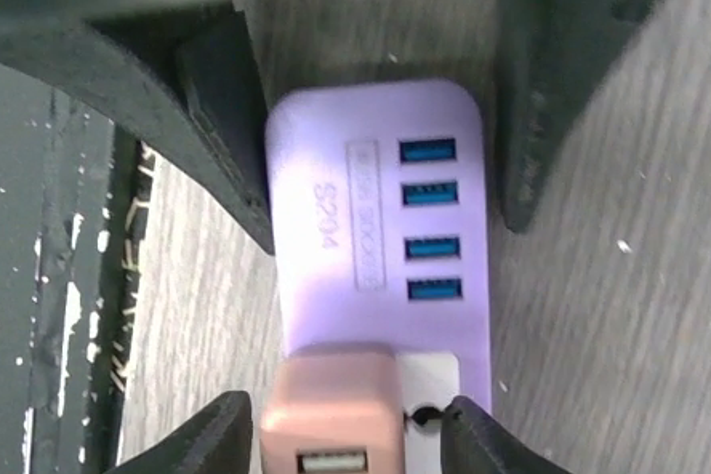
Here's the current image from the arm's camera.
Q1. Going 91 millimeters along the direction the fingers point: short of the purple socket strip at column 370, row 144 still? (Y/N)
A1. N

